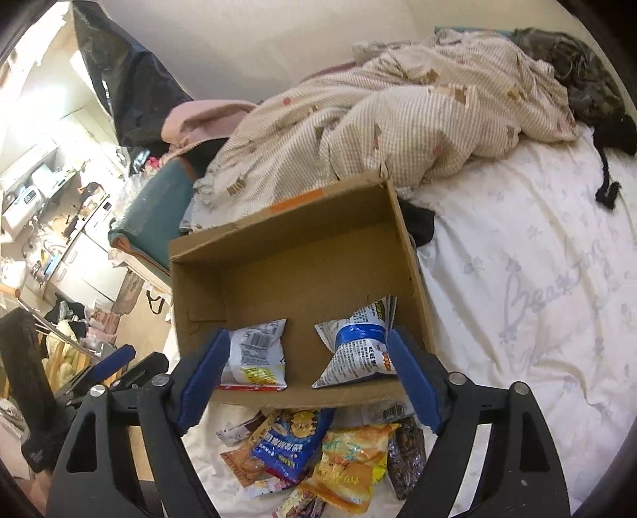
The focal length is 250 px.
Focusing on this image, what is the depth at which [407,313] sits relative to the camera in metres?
0.261

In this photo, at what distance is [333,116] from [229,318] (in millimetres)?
456

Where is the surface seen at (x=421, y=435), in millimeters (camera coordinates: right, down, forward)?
(112, 169, 181)

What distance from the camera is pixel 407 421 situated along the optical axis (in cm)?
19.5

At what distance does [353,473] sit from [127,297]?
258.7cm

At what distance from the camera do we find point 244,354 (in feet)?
0.901

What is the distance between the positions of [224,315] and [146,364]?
0.218 meters

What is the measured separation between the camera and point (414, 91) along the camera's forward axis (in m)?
0.316

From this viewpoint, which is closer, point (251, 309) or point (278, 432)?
point (278, 432)

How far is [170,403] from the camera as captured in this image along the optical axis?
64 mm

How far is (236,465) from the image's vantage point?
0.733ft

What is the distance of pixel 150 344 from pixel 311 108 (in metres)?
1.598

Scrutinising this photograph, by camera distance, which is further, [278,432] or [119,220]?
[119,220]

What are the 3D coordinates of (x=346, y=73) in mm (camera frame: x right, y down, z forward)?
(106, -527, 517)

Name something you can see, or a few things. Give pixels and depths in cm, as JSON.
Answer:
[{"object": "box", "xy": [279, 231], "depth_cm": 26.7}]

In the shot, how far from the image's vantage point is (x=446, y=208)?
0.331 m

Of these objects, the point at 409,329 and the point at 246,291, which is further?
the point at 246,291

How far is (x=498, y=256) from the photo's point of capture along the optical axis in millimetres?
243
